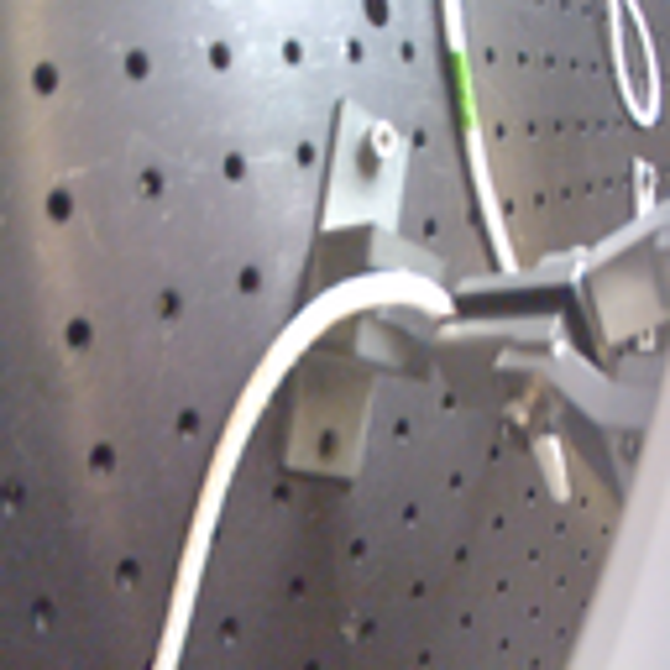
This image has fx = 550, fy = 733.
Along the viewing direction, how far away is the clip seen at (x=363, y=248)?
a) 6 cm
b) 15 cm
c) 9 cm
Answer: b
Quick one: point (x=630, y=133) or point (x=400, y=117), which is farther out from the camera?
a) point (x=630, y=133)
b) point (x=400, y=117)
Answer: a
Depth reading at point (x=306, y=447)?
a) 77 cm
b) 17 cm
c) 36 cm
Answer: b
whats closer to the camera point (x=285, y=311) or point (x=573, y=107)
a) point (x=285, y=311)
b) point (x=573, y=107)
Answer: a
